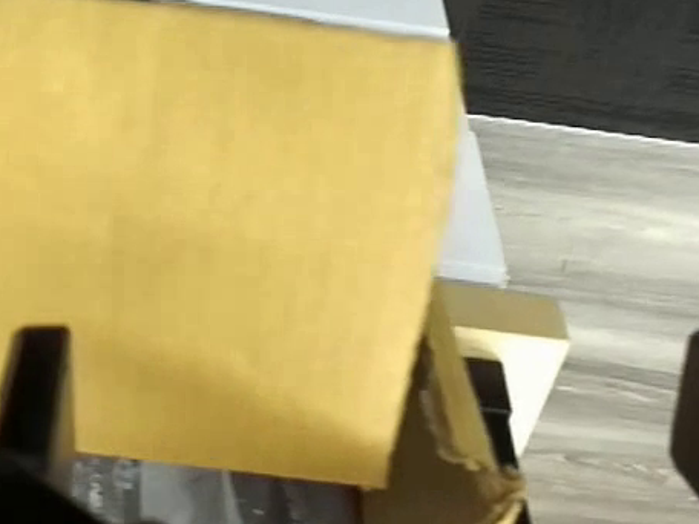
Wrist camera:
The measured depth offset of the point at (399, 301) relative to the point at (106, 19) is 0.033m.
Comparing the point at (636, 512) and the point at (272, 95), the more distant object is the point at (636, 512).
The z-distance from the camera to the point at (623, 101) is 1.551m.
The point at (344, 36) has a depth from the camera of 0.221m.
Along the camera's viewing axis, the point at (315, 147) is 0.230m out.
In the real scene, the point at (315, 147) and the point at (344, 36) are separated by 0.023m, point to point.
